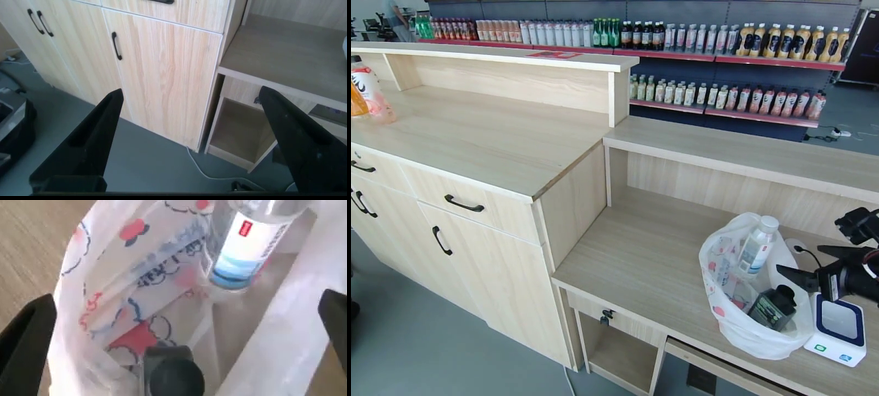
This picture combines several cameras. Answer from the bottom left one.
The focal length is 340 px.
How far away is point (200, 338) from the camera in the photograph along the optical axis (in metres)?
0.322

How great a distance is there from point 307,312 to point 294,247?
0.111 metres

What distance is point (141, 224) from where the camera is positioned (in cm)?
33.0

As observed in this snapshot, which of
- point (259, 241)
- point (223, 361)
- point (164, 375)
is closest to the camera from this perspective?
point (164, 375)

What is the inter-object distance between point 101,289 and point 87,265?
28mm

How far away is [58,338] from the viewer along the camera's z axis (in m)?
0.245

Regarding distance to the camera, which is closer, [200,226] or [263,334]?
[263,334]

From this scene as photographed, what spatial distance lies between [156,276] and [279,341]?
0.139m

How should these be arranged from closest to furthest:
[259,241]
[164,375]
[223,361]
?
[164,375] → [259,241] → [223,361]

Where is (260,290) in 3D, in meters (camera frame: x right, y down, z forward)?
(0.085, -0.007, 0.334)

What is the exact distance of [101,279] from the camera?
0.311 m

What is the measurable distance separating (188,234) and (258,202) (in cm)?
14.3

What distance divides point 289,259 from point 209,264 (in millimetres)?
103

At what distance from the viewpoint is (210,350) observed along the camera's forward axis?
313 millimetres

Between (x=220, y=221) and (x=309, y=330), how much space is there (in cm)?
10.5

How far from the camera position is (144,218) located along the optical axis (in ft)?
1.087

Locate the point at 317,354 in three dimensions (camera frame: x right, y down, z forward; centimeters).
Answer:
(10.9, 4.3, 25.7)

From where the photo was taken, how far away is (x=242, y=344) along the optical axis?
0.308 m

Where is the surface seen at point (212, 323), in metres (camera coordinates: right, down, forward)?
(0.038, 0.024, 0.326)

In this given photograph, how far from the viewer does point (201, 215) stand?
0.357m

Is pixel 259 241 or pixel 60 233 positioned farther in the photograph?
pixel 60 233

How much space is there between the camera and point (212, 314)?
33.0 cm

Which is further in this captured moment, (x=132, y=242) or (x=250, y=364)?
(x=132, y=242)
